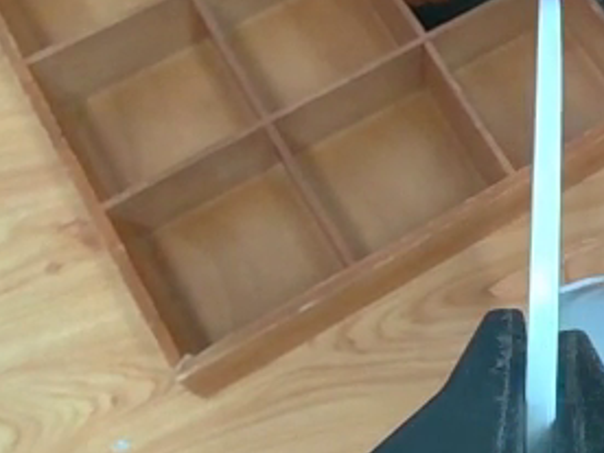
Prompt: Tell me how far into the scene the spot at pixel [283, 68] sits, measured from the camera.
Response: 51.7 centimeters

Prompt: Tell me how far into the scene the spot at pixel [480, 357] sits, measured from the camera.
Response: 12.2 centimeters

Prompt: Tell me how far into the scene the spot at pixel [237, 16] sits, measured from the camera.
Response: 52.4 centimeters

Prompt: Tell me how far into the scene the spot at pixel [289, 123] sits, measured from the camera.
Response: 46.8 centimeters

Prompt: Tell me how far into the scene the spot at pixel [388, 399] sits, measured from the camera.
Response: 45.4 centimeters

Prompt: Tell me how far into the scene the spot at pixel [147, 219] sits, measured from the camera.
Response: 48.3 centimeters

